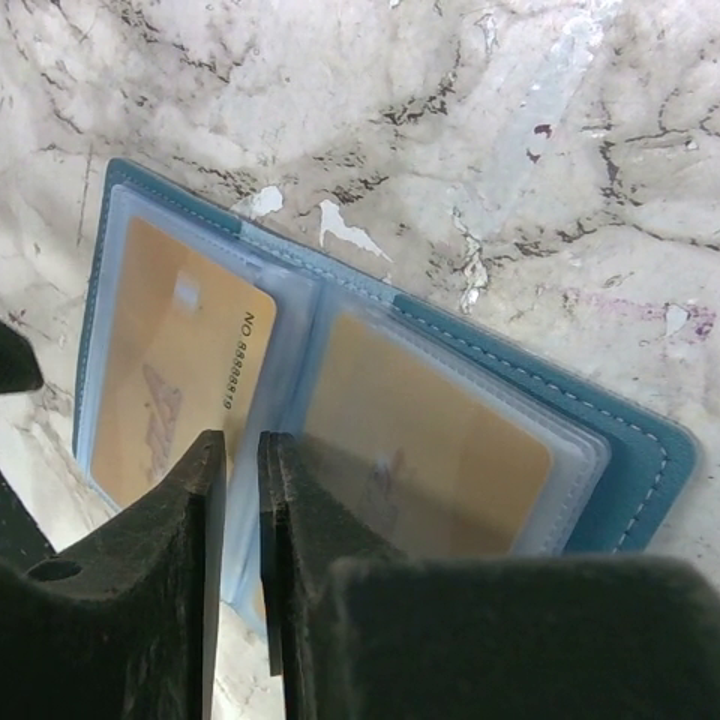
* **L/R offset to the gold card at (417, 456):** right: 0.03 m
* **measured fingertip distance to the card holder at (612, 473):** 0.08 m
